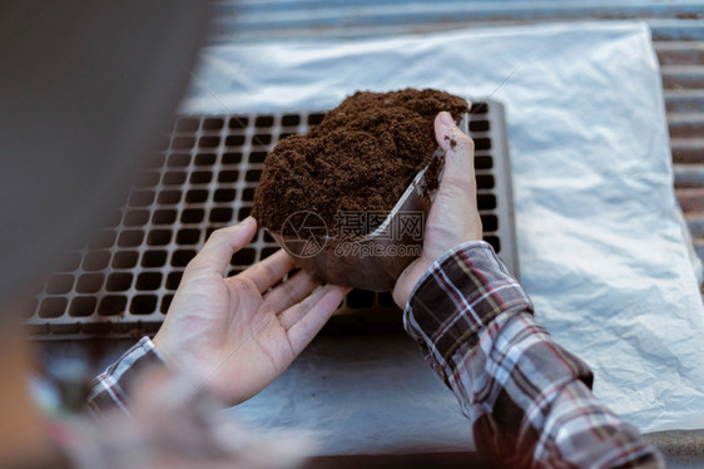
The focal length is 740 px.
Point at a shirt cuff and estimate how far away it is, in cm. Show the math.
Location: (460, 300)
Edges: (417, 341), (501, 262)
Apparent span = √((501 − 417)² + (341 − 262)²) = 115 px
Real span ≈ 9.5 cm
Depth = focal length × real span / apparent span = 740 × 9.5 / 115 = 61.1 cm
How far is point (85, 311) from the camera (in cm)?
74.8
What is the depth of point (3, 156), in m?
0.543
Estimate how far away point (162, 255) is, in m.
0.783
